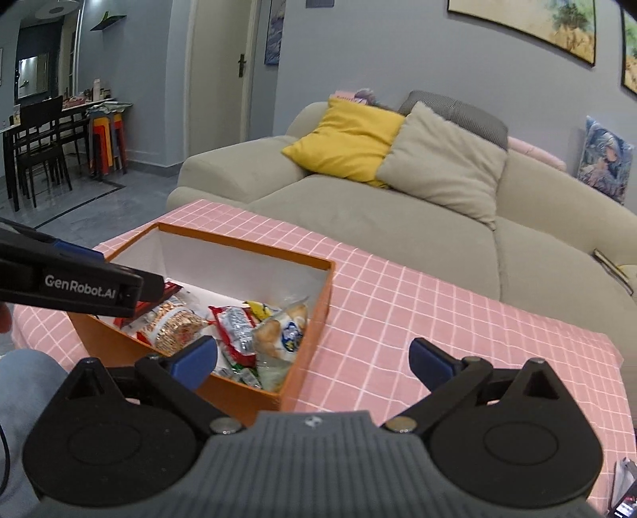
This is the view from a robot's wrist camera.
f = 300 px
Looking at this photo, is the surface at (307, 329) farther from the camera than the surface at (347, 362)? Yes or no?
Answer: no
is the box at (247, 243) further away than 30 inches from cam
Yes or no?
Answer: no
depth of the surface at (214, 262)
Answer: about 17.2 inches
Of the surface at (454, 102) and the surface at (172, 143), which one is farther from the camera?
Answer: the surface at (172, 143)
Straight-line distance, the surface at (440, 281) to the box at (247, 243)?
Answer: about 15.9 inches
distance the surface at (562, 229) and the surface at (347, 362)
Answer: about 45.9 inches
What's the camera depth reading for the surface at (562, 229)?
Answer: about 36.5 inches
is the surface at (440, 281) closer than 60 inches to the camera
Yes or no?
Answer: yes
